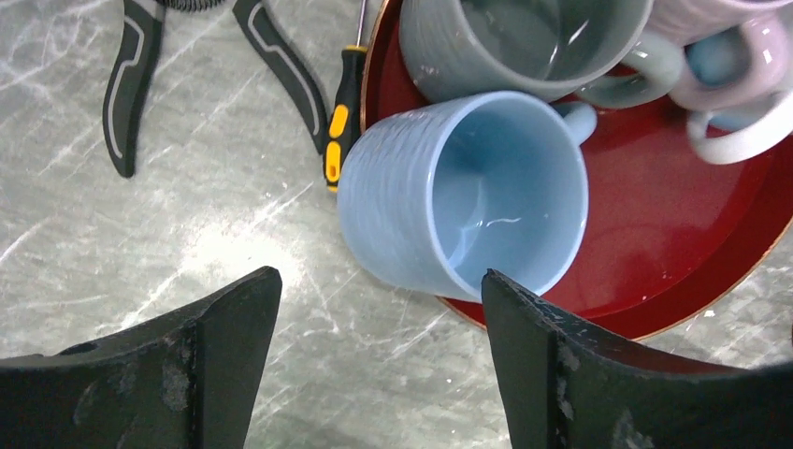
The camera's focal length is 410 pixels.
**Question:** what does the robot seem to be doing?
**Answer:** moving a mug on or off the tray

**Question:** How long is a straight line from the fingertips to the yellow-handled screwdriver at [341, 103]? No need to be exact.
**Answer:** I'd put it at 12cm.

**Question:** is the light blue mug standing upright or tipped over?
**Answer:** it's tipped over on its side, leaning on the edge of the tray.

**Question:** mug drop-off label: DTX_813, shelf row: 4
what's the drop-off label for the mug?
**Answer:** DTX_813

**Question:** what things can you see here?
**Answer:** mugs, a red tray, a screwdriver, black-handled pliers

